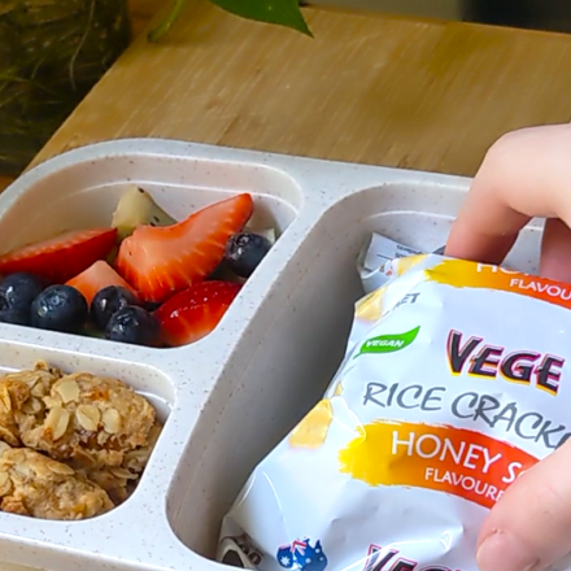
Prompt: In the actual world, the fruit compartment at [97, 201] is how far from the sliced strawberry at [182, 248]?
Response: Best guess: 0.044 meters.

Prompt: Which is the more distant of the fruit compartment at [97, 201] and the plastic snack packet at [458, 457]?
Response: That's the fruit compartment.

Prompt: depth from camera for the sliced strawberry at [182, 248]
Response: About 0.528 meters from the camera.

